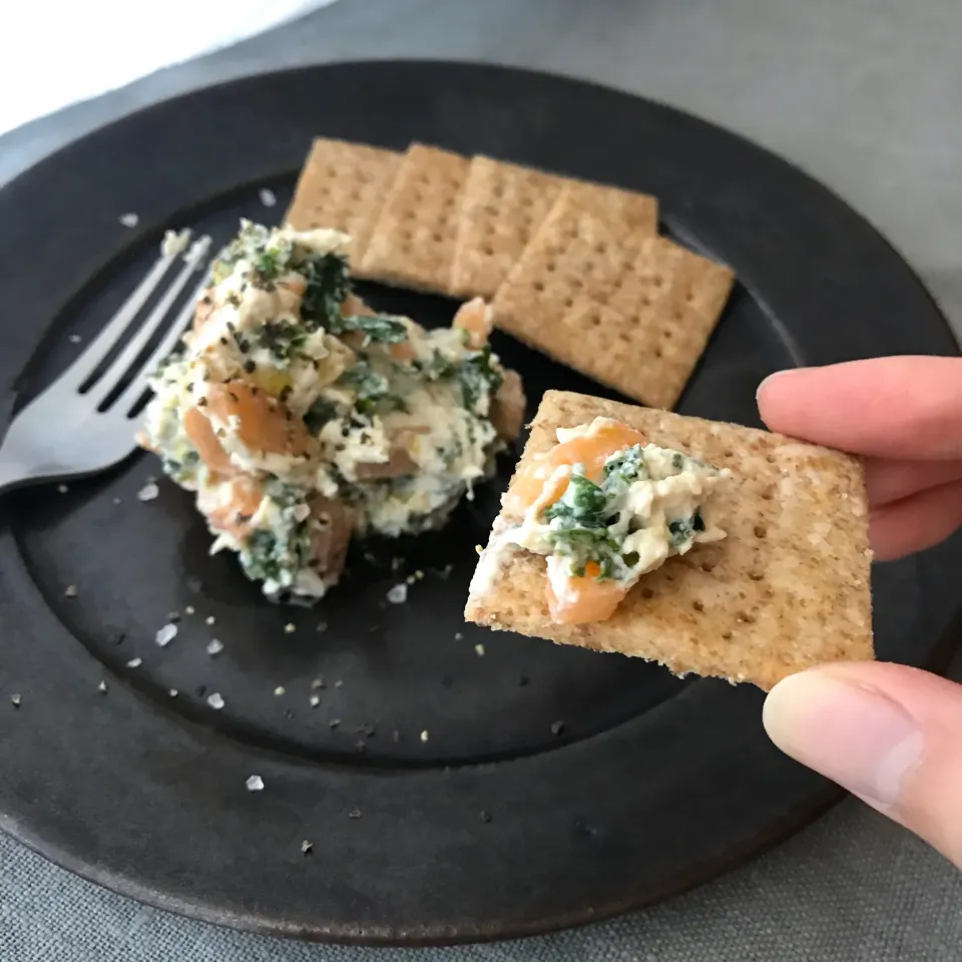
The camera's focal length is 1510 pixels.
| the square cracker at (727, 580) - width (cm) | 3.8 |
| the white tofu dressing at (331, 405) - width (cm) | 7.5 |
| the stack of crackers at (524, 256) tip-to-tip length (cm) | 9.6 |
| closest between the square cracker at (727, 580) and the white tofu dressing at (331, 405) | square cracker |
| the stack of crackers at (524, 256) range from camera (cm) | 33.1 |
